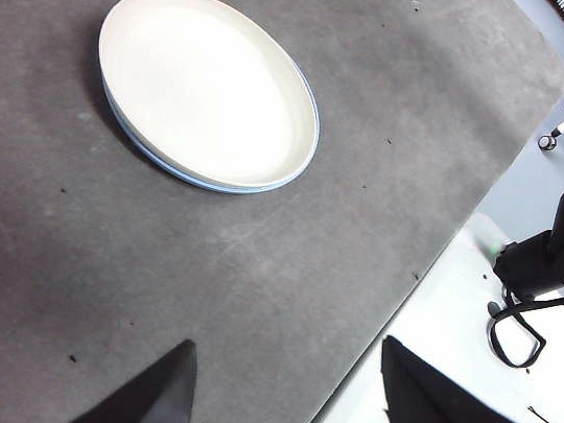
1. Do you know how wide the round matte cream white plate is in millimeters? No need to be exact.
204
